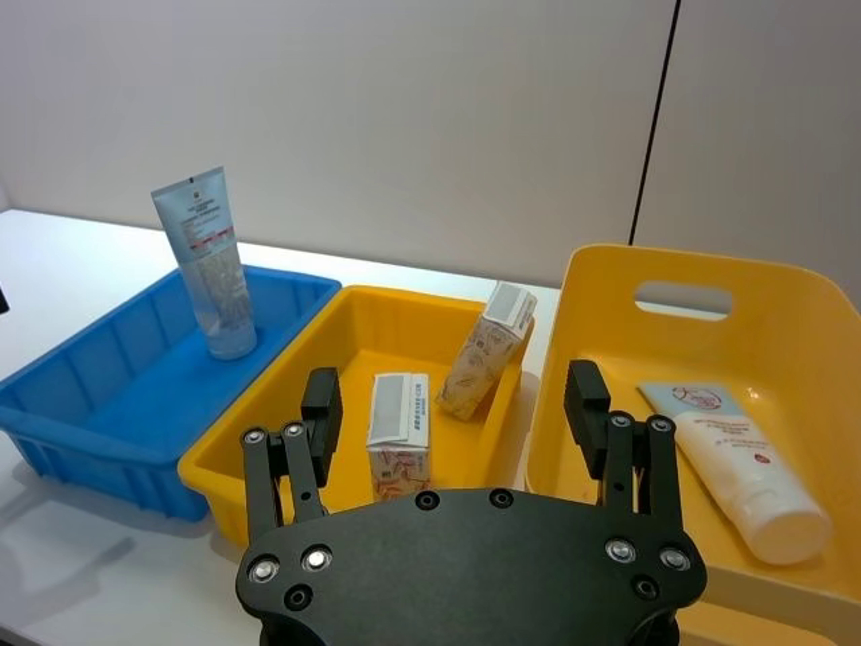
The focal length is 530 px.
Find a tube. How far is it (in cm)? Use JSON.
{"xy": [193, 207], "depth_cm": 40.2}
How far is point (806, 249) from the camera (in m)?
0.480
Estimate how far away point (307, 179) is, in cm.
62.0
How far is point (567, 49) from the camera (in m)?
0.452
